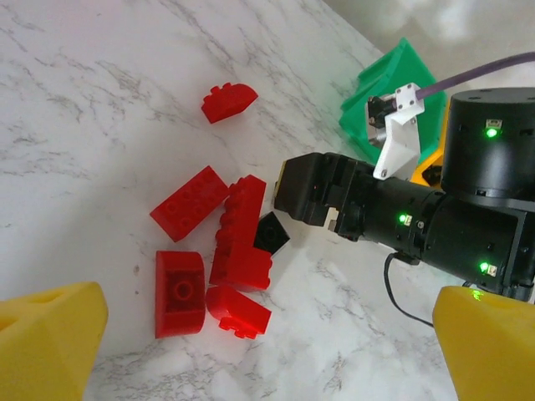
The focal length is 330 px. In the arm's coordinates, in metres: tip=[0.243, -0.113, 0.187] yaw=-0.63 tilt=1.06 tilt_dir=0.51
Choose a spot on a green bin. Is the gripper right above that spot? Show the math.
Green bin: pixel (389, 73)
Going straight down, the gripper lands at: (117, 318)
Offset right in the picture ≈ 0.250 m
Offset up in the picture ≈ 0.301 m
Picture right, in the arm's axes = (cos(yaw), sin(yaw)) = (cos(-0.63), sin(-0.63)) = (0.808, -0.589)
Picture up, in the arm's axes = (-sin(yaw), cos(yaw)) = (0.589, 0.808)
Move = offset right * picture right + offset up * picture up = 0.250 * (0.808, -0.589) + 0.301 * (0.589, 0.808) = (0.379, 0.096) m
New position = tip + move = (0.243, -0.113) + (0.379, 0.096) = (0.622, -0.017) m
Distance to move = sqrt(0.379^2 + 0.096^2) = 0.391 m
Lined up (within 0.02 m)? 0.391 >= 0.02, so no
